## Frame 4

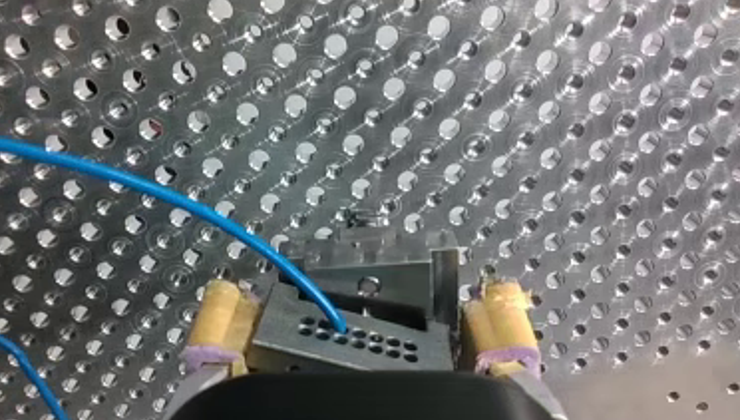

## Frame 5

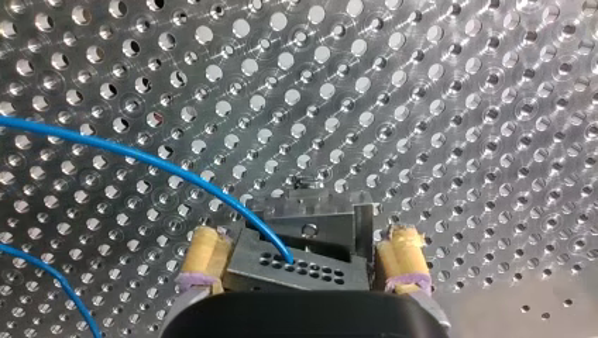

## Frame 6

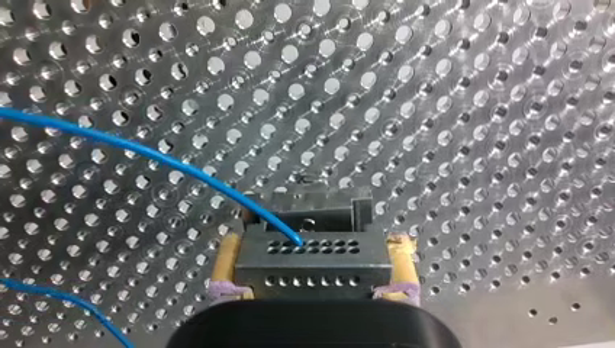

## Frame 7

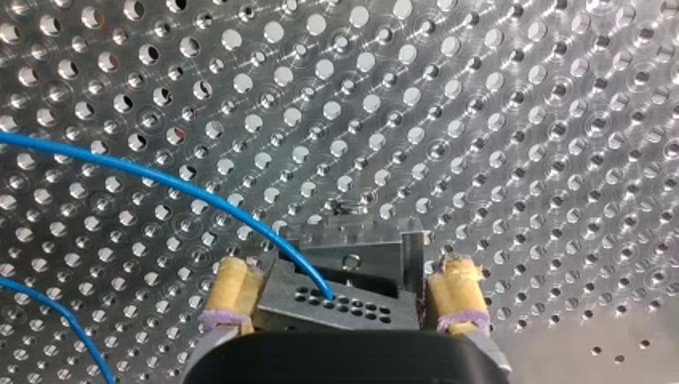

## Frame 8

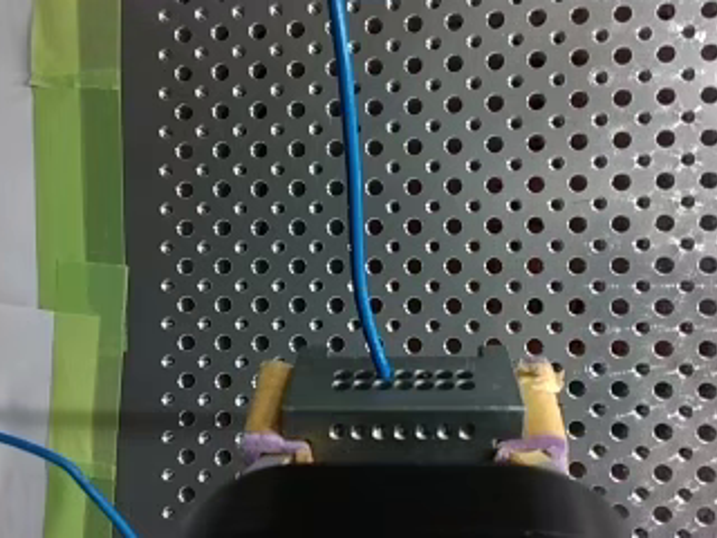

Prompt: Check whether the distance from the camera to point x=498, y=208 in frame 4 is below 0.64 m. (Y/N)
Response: Y.

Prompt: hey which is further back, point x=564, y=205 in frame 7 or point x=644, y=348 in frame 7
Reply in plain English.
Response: The farther one is point x=644, y=348 in frame 7.

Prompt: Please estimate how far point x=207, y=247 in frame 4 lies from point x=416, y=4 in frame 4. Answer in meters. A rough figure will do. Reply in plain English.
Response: They're about 0.13 m apart.

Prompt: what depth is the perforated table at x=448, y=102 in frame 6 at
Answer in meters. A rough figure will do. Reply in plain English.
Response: The depth is 0.24 m.

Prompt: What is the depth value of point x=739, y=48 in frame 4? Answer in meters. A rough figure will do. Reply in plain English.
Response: 0.24 m or so.

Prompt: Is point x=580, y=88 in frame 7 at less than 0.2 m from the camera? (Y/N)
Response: N.

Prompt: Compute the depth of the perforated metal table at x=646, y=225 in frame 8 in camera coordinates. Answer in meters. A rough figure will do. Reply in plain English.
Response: Maybe 0.31 m.

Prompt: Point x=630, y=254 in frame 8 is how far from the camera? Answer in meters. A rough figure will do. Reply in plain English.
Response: I'd estimate 0.31 m.

